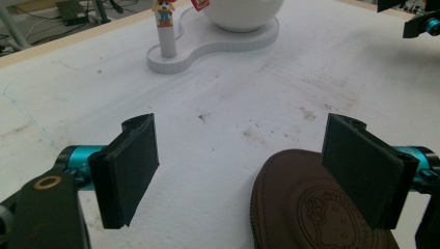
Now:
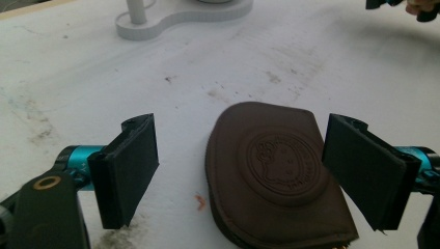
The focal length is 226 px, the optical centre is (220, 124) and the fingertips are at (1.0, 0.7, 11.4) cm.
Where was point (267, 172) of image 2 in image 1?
[320, 236]
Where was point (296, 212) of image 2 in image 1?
out of view
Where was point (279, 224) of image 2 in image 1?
out of view
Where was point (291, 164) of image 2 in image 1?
[344, 225]
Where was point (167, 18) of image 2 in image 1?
[196, 50]
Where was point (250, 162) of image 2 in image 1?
[301, 222]
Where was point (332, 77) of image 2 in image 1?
[369, 112]
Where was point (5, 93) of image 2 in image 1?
[46, 134]
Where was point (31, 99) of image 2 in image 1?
[71, 140]
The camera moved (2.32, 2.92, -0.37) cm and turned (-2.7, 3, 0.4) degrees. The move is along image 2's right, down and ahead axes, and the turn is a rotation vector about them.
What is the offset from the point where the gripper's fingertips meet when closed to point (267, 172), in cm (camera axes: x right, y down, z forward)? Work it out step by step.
Same point in image 1: (320, 236)
Lens distortion: small
Without the rotation = (320, 236) rotated by (2.7, -3, -0.4) degrees = (305, 220)
Shift in y = 220 - 172 = 48 px
Pixels from centre = 220 - 124 = 96 px
Depth = (focal length * move down - pixels from centre * move ahead) / shift = (226 * 2.92 - 96 * (-0.37)) / 48 = (659.92 - (-35.52)) / 48 = 695.44 / 48 = 14.5 cm
Right of the camera = (x - centre x) * depth / focal length = (267 - 220) * 14.5 / 226 = 3.0 cm
Down from the camera = (y - centre y) * depth / focal length = (172 - 124) * 14.5 / 226 = 3.1 cm
Offset = (right, down, depth) - fingertips = (3.0, 3.1, 14.5) - (1.0, 0.7, 11.4) = (2.0, 2.4, 3.1) cm
Between the fingers? no
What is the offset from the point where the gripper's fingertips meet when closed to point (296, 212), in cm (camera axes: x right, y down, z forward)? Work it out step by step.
Same point in image 1: out of view, so can't triangulate
Depth by eye: about 12.9 cm
Right of the camera = (x - centre x) * depth / focal length = (296 - 220) * 12.9 / 226 = 4.3 cm
Down from the camera = (y - centre y) * depth / focal length = (212 - 124) * 12.9 / 226 = 5.0 cm
Offset = (right, down, depth) - fingertips = (4.3, 5.0, 12.9) - (1.0, 0.7, 11.4) = (3.3, 4.3, 1.5) cm
Between the fingers? no
